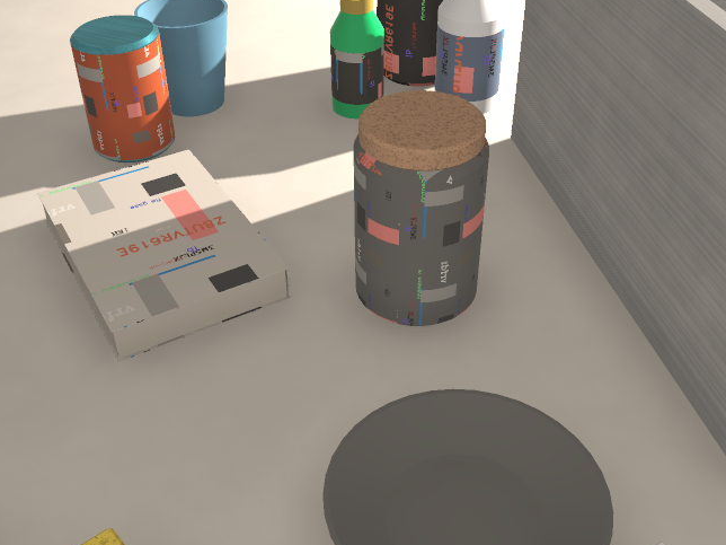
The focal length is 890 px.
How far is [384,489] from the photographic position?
50.4cm

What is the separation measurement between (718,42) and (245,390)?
1.130ft

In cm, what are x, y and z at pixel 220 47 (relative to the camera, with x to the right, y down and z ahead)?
(-13.3, -20.9, 82.5)

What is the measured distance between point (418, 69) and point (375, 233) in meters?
0.356

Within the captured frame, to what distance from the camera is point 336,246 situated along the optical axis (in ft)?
2.265

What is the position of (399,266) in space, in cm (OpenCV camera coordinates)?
(2.4, -0.4, 58.1)

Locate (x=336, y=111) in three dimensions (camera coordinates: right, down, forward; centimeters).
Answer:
(-2.5, -15.5, 85.4)

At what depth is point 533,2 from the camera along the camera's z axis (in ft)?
2.362

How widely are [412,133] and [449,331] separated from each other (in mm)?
146

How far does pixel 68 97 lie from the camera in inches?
34.94

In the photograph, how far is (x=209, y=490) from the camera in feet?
1.675

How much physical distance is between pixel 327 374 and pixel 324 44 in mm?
508

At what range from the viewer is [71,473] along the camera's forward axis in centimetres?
52.0

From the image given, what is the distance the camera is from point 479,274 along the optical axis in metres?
0.662

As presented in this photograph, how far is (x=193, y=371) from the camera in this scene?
585 mm

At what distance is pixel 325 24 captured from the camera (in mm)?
1022
